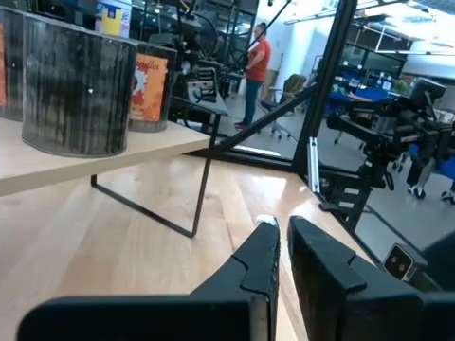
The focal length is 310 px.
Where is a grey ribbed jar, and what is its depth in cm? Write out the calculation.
Position in the image: (81, 61)
Opposite edges: (66, 156), (81, 28)
Size in pixels = sqrt((81 - 66)**2 + (156 - 28)**2) = 129 px
Physical size ~ 8.8 cm
Distance from the camera = focal length * physical size / size in pixels = 310 * 8.8 / 129 = 21.1 cm
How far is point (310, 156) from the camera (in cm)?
78.7
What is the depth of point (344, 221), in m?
0.603
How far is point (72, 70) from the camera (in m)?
0.202
